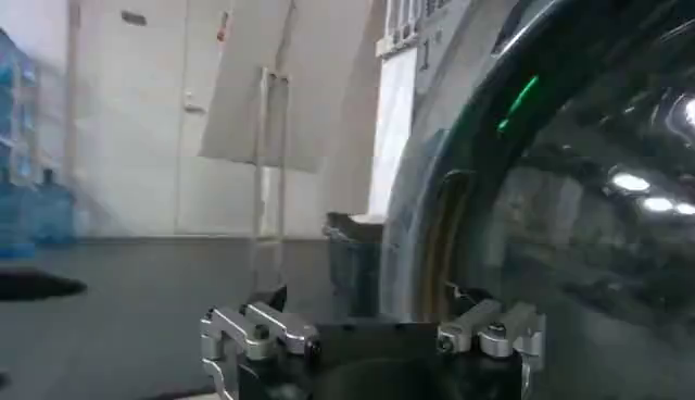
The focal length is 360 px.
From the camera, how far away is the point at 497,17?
0.288 metres

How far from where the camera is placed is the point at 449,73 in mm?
332

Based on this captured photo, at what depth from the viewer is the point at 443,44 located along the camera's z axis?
0.344m
